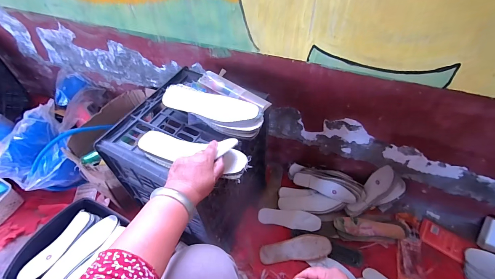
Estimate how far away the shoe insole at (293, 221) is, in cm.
90.5
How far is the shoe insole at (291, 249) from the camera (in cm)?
85.1
